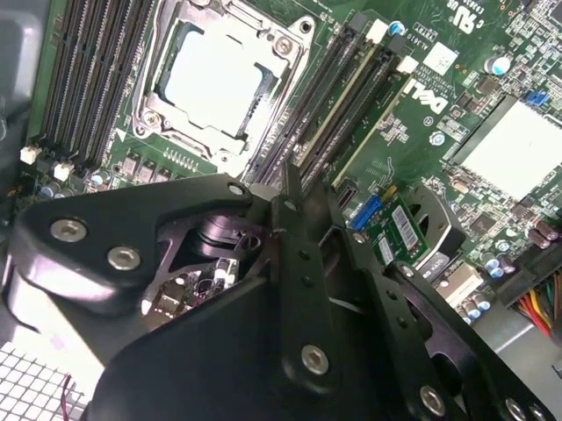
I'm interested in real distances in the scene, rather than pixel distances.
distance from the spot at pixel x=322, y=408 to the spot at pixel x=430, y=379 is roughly 0.026 m
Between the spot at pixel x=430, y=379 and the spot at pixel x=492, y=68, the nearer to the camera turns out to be the spot at pixel x=430, y=379.
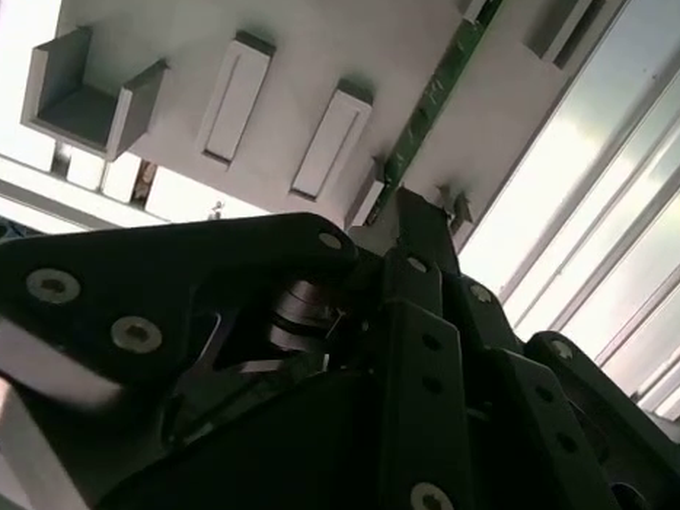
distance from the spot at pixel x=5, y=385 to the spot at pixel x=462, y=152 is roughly 0.230 m
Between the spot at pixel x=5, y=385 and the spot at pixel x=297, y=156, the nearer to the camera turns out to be the spot at pixel x=5, y=385.
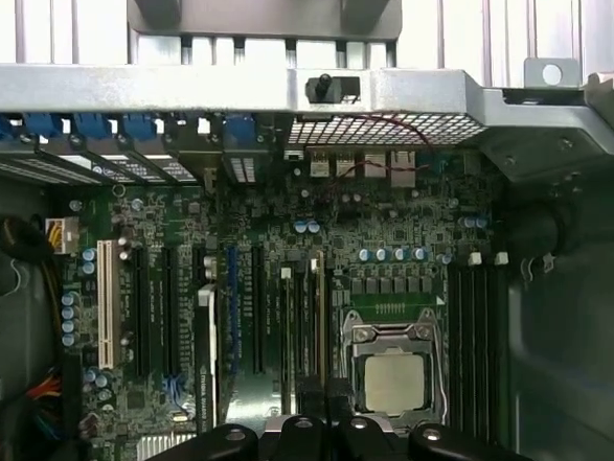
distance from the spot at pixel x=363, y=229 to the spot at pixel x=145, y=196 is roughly 0.156 m
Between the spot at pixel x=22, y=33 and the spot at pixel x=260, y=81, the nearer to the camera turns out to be the spot at pixel x=260, y=81.
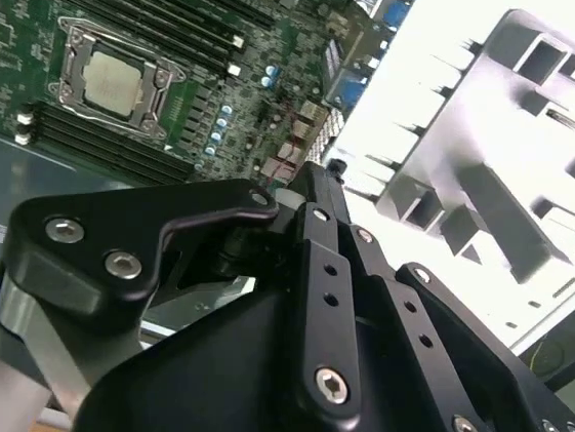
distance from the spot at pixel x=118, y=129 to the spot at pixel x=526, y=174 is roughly 0.374 m
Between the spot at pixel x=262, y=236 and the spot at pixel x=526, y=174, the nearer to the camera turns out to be the spot at pixel x=262, y=236.
